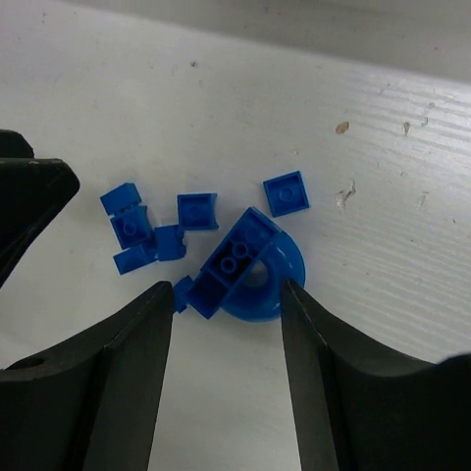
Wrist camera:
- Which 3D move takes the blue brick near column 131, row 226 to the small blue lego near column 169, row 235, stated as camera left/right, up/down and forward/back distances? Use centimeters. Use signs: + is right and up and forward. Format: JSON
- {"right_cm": 1.8, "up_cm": -0.5, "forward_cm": -0.3}
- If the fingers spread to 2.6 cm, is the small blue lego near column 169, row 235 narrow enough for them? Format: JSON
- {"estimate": true}
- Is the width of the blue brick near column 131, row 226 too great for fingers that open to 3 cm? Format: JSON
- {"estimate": false}
